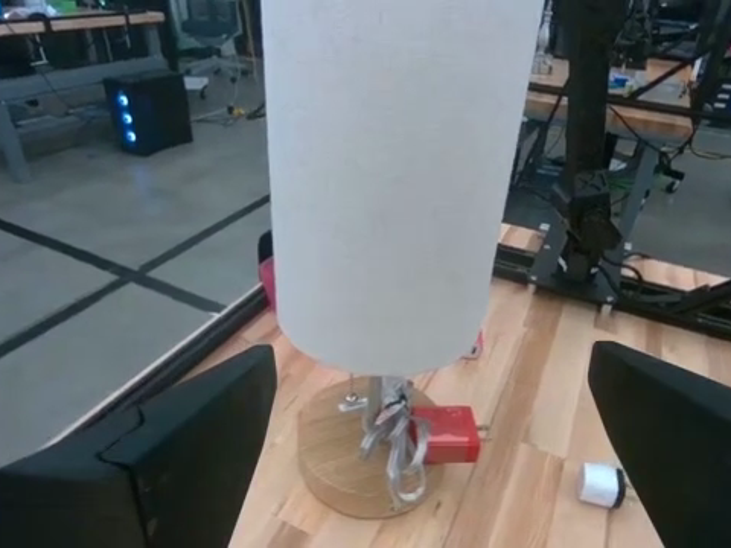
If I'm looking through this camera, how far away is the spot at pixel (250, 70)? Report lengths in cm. 544.8 cm
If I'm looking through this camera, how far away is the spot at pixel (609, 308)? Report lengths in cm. 67.7 cm
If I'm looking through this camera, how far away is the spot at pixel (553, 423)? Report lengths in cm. 51.4 cm
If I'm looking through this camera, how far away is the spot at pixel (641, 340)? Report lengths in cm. 63.8 cm
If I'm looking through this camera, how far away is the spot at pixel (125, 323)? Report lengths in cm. 203.9 cm
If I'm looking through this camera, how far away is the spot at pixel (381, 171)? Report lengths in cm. 26.4 cm
